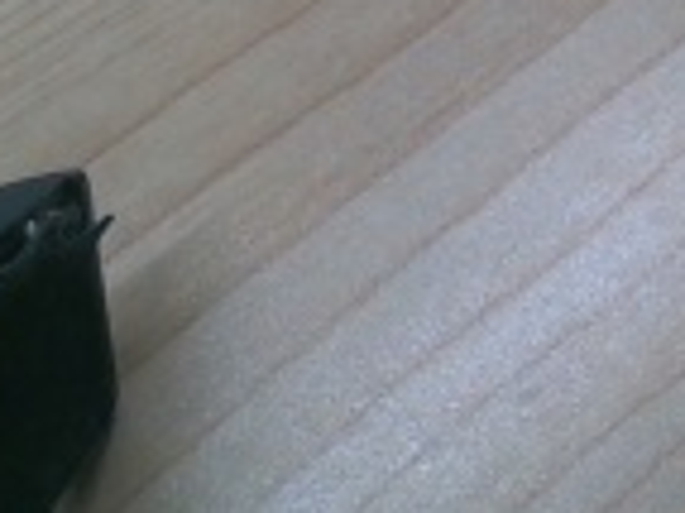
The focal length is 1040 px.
[INFO] the point at (500, 11) z-depth (centimetres): 11.7
[INFO] camera depth of the point at (409, 213) (centimetres): 11.1
[INFO] the point at (543, 35) depth (from camera) (centimetres): 11.5
